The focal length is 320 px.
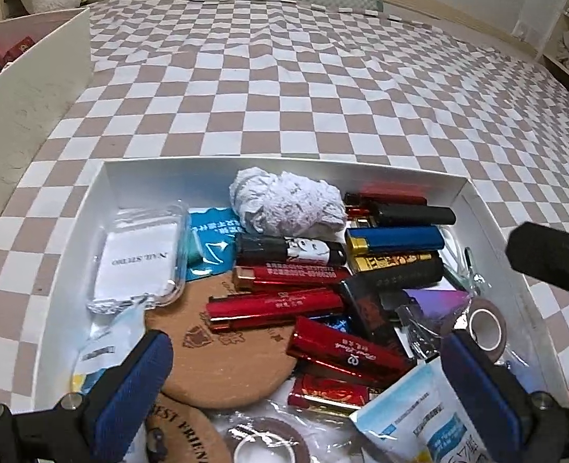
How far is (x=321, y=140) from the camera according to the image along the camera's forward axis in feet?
1.092

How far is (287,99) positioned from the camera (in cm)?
37.6

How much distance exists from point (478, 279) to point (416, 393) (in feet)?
0.471

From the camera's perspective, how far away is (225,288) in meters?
0.198

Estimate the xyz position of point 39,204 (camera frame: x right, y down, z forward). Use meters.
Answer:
(-0.229, -0.027, 0.234)

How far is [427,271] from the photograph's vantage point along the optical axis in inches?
8.90

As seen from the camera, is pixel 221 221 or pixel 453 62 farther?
pixel 453 62

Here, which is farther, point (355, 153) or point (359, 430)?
point (355, 153)

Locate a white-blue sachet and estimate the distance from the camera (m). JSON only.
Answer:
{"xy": [427, 436], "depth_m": 0.123}

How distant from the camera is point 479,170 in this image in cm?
35.8

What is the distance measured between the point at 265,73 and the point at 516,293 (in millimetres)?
400

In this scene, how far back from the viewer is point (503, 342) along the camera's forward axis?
170 millimetres

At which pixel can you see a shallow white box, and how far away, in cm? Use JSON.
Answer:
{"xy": [489, 222], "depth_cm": 23.3}

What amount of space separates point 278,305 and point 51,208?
22.4cm

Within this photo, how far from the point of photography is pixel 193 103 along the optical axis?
35.0cm

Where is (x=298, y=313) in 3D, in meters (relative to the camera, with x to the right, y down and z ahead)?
(0.008, 0.048, 0.182)

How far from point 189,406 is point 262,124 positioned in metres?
0.287

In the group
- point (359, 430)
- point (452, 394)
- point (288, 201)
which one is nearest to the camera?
point (359, 430)

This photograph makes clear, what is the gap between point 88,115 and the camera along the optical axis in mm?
319
